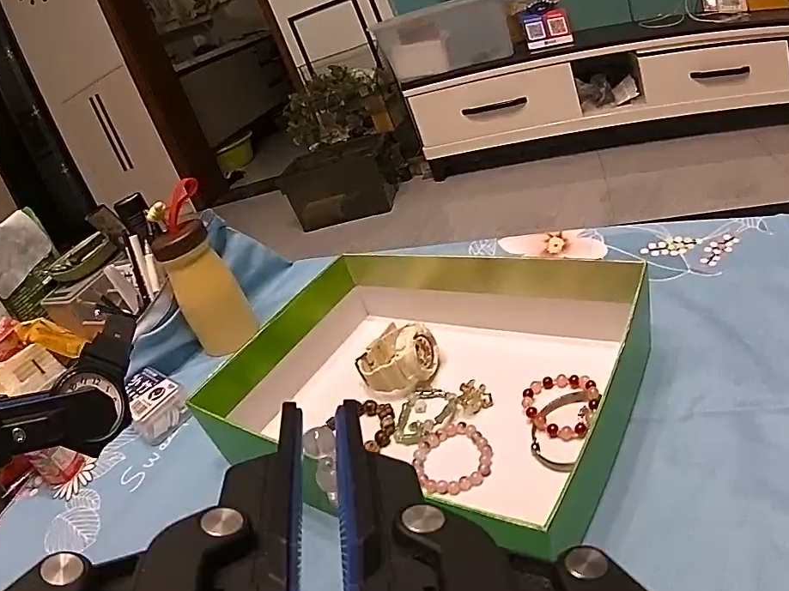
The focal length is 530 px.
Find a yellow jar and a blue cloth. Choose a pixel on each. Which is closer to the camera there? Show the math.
Yellow jar: at (213, 303), depth ~ 54.5 cm
Blue cloth: at (743, 493), depth ~ 20.6 cm
Compare the depths: 20.6 < 54.5
Closer to the camera: blue cloth
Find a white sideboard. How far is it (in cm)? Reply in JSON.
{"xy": [543, 87], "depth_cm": 157.8}
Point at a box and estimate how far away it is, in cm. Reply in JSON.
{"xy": [461, 32], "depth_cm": 157.8}
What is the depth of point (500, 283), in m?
0.39
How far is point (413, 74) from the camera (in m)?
1.76
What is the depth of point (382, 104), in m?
1.98
